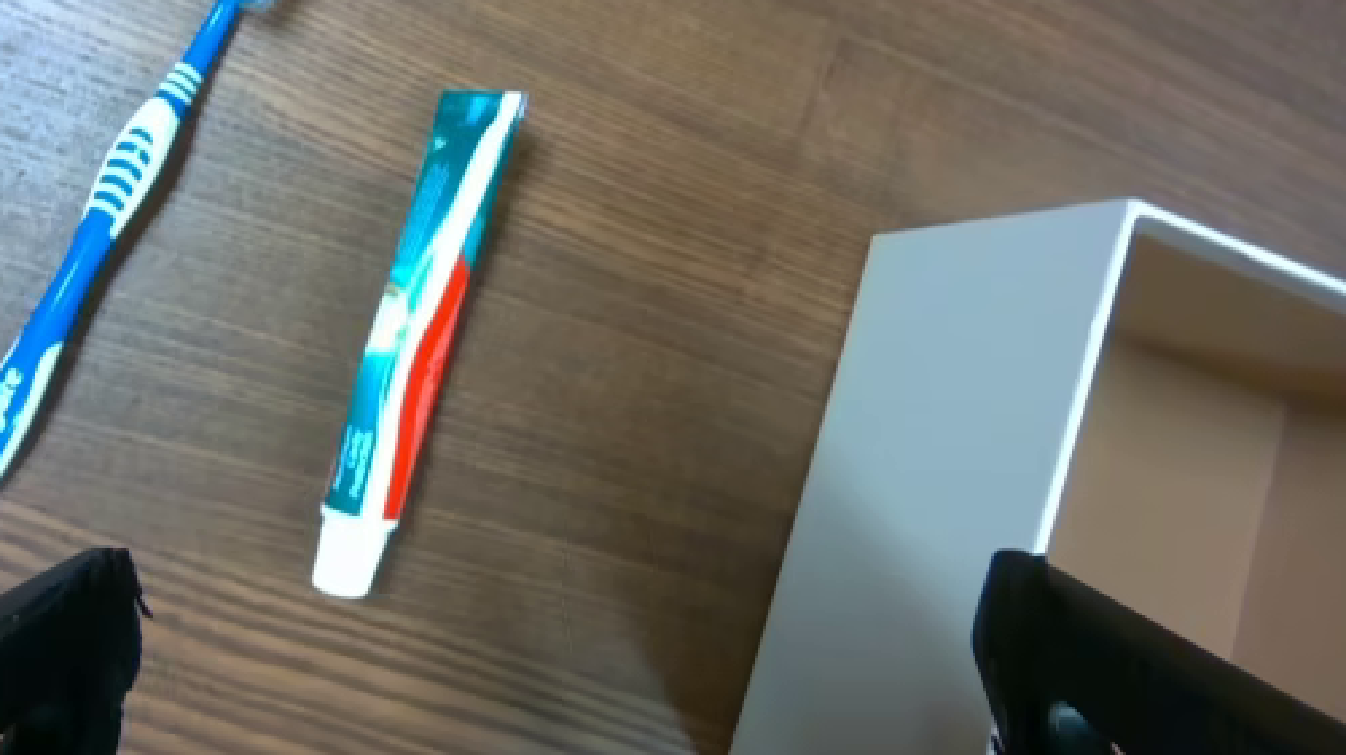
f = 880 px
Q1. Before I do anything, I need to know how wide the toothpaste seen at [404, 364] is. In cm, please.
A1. 2.2 cm.

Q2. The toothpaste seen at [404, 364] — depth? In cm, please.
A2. 23.3 cm.

